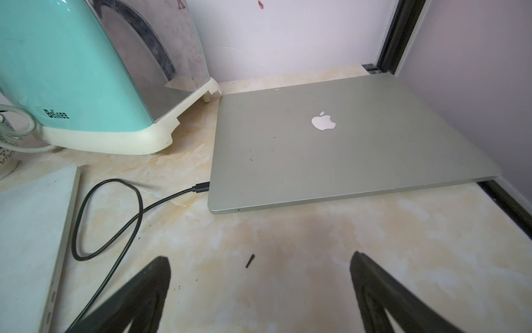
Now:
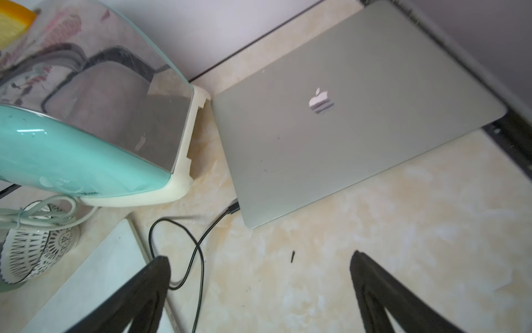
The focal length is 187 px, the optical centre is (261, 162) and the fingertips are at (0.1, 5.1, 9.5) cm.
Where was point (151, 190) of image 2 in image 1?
[124, 131]
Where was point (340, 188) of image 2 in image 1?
[325, 197]
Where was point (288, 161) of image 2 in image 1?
[277, 161]
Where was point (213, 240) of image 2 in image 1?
[162, 217]
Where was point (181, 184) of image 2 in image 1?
[158, 137]
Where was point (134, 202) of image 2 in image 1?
[98, 143]
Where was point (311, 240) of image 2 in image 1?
[278, 248]
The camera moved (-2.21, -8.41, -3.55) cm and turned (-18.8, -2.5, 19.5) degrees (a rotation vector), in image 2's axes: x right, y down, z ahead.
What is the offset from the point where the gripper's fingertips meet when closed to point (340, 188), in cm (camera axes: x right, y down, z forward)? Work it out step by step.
Match in image 1: (325, 197)
Lens distortion: small
With the camera's turn undone = (325, 197) rotated by (18.8, 2.5, -19.5) degrees = (333, 111)
Parallax in y = 111 − 188 = -77 px
Pixels from centre = 111 − 162 = -51 px
Depth = (focal length × move down − pixels from centre × move ahead) / parallax = (187 × (-8.41) − (-51) × (-3.55)) / (-77) = (-1572.67 − 181.05) / (-77) = -1753.72 / (-77) = 22.8 cm
Right of the camera ≈ 9.7 cm
Down from the camera ≈ 3.0 cm
Offset = (right, down, depth) − fingertips = (9.7, 3.0, 22.8) − (0.1, 5.1, 9.5) = (9.6, -2.1, 13.3) cm
Would closing now pinch that exact spot? no
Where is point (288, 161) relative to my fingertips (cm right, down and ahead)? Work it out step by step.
Match in image 1: (277, 161)
Lens distortion: small
With the camera's turn undone = (277, 161) rotated by (18.8, 2.5, -19.5) degrees = (274, 91)
Parallax in y = 91 − 161 = -70 px
Pixels from centre = 91 − 162 = -71 px
Depth = (focal length × move down − pixels from centre × move ahead) / parallax = (187 × (-8.41) − (-71) × (-3.55)) / (-70) = (-1572.67 − 252.05) / (-70) = -1824.72 / (-70) = 26.1 cm
Right of the camera ≈ 3.9 cm
Down from the camera ≈ -0.2 cm
Offset = (right, down, depth) − fingertips = (3.9, -0.2, 26.1) − (0.1, 5.1, 9.5) = (3.8, -5.3, 16.6) cm
Would closing now pinch that exact spot? no
